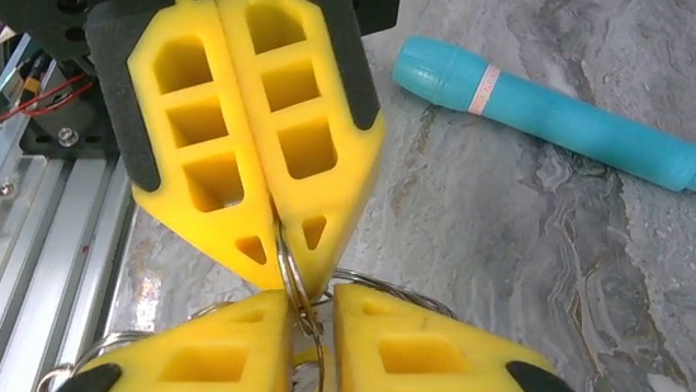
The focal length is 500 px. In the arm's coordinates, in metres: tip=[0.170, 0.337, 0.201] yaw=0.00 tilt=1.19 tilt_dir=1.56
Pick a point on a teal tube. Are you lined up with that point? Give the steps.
Teal tube: pixel (549, 121)
Going straight down, the gripper lands: below the picture
Offset right in the picture ≈ 0.165 m
Offset up in the picture ≈ 0.186 m
Picture right, in the arm's axes = (cos(yaw), sin(yaw)) = (cos(0.00), sin(0.00)) = (1.000, 0.000)
Picture up, in the arm's axes = (-sin(yaw), cos(yaw)) = (0.000, 1.000)
Move = offset right * picture right + offset up * picture up = 0.165 * (1.000, 0.000) + 0.186 * (0.000, 1.000) = (0.165, 0.186) m
New position = tip + move = (0.170, 0.337) + (0.165, 0.186) = (0.335, 0.523) m
Length of the move = sqrt(0.165^2 + 0.186^2) = 0.249 m
Lined up (within 0.02 m)? 0.249 >= 0.02, so no
